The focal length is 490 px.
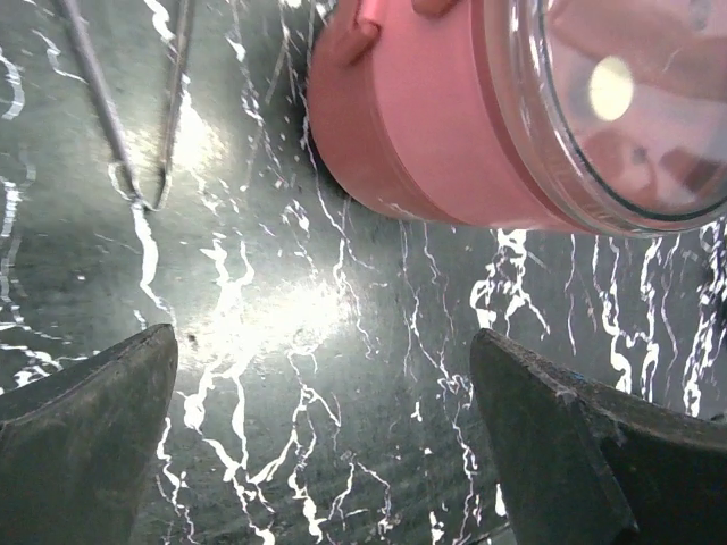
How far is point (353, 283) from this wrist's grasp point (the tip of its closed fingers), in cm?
17.6

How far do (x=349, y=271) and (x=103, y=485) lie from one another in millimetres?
233

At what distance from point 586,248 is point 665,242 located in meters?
0.103

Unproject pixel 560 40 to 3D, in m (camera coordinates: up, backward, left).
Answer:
(0.067, -0.144, -0.056)

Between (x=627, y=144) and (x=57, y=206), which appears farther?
(x=57, y=206)

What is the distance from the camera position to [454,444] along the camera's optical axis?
382 mm

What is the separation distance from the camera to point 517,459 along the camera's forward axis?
0.376 feet

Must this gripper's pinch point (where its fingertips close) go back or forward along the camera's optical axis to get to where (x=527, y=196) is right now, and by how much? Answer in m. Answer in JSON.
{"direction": "forward", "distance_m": 0.024}

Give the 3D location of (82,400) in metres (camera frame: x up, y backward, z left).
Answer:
(-0.024, -0.089, 0.054)

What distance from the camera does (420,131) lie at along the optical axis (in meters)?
0.191

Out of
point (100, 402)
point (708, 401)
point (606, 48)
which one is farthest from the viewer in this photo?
point (708, 401)

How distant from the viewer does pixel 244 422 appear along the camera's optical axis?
0.989 feet

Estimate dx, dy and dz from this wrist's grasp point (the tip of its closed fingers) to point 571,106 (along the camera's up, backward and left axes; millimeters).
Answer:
(69, -2, -75)

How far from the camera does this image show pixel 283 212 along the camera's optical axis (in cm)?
29.6

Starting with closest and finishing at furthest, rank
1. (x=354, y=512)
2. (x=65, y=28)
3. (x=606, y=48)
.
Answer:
(x=606, y=48) → (x=65, y=28) → (x=354, y=512)

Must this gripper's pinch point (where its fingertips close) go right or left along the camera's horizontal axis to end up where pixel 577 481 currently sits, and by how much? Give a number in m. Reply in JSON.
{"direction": "right", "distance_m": 0.050}

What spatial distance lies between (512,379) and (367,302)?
217 millimetres

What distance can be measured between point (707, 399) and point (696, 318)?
96mm

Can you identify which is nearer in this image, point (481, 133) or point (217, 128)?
point (481, 133)

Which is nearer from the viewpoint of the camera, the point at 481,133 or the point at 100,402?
the point at 100,402

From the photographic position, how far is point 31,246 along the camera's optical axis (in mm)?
236

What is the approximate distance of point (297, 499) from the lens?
0.325 metres

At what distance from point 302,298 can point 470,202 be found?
0.464ft

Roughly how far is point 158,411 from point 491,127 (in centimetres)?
13.2

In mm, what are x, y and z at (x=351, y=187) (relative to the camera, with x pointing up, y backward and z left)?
(48, -280, 7)

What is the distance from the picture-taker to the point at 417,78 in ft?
0.589

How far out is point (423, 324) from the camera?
0.354 meters
